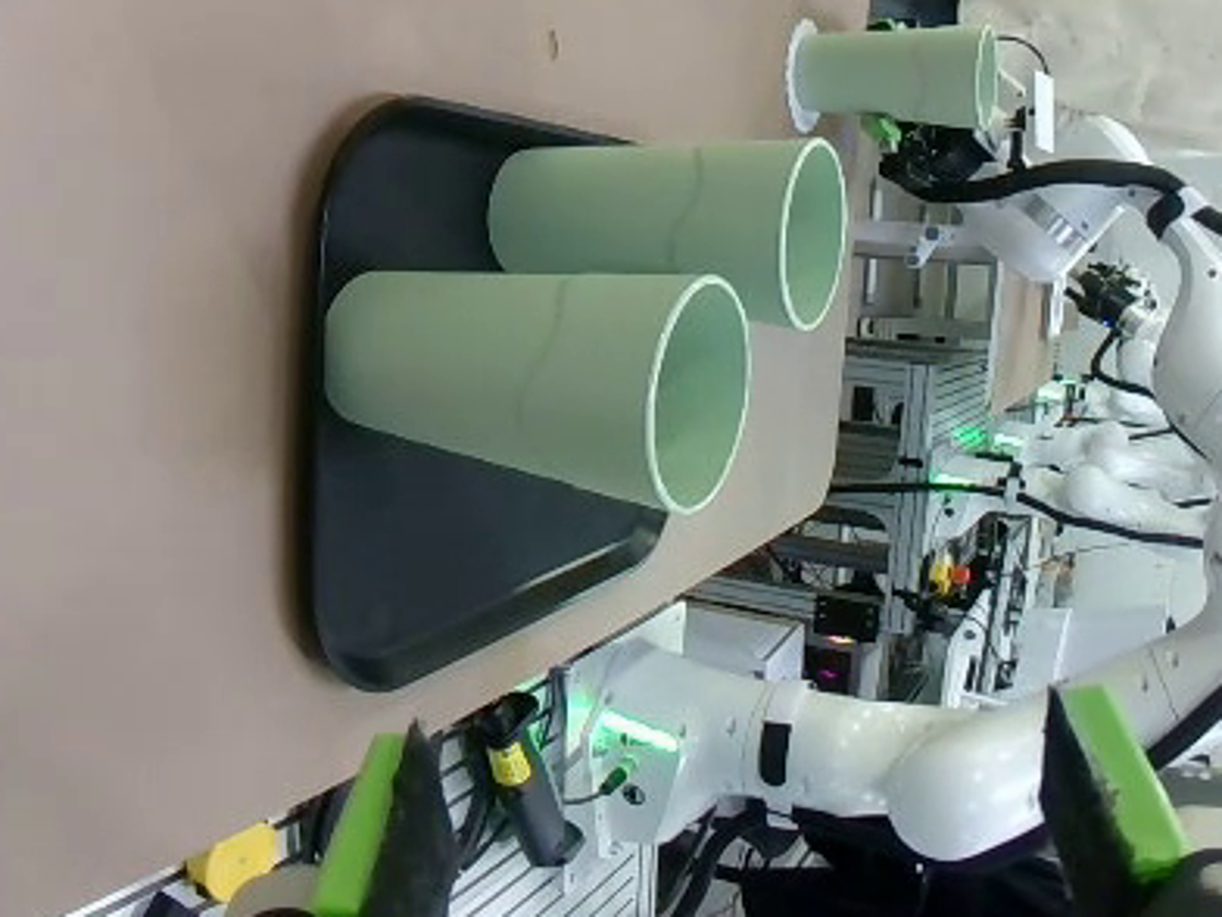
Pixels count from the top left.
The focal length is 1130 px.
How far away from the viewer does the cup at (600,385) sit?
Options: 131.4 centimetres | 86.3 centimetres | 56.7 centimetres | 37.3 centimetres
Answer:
37.3 centimetres
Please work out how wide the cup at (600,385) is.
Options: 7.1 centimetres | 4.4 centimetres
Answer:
7.1 centimetres
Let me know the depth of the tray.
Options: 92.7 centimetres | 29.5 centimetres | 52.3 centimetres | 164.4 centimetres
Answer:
52.3 centimetres
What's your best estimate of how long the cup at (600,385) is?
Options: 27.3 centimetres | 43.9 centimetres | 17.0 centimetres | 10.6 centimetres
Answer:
17.0 centimetres
